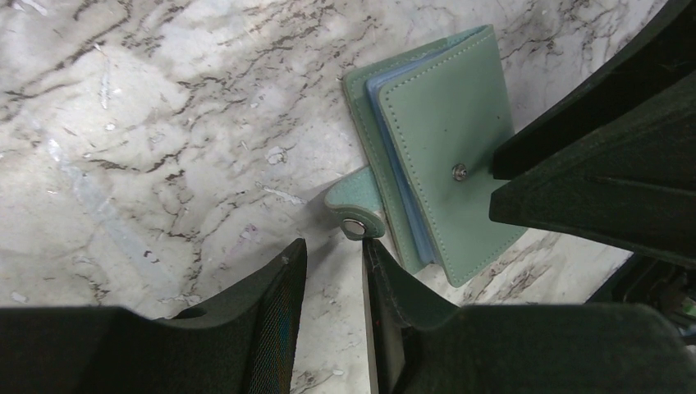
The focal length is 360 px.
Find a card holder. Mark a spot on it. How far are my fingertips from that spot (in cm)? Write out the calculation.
Where the fingertips would meet: pixel (333, 246), depth ≈ 14.9 cm
Card holder: pixel (426, 98), depth ≈ 14.6 cm
Ahead = object depth - fingertip depth = 14.6 - 14.9 = -0.3 cm
Right of the fingertips ≈ 3.8 cm
Down from the fingertips ≈ -6.1 cm
Straight-line distance = sqrt(ahead^2 + right^2 + down^2) = sqrt((-0.3)^2 + 3.8^2 + (-6.1)^2) = 7.2 cm
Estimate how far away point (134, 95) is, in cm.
12.1
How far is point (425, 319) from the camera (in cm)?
7.0
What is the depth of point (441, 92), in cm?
14.9
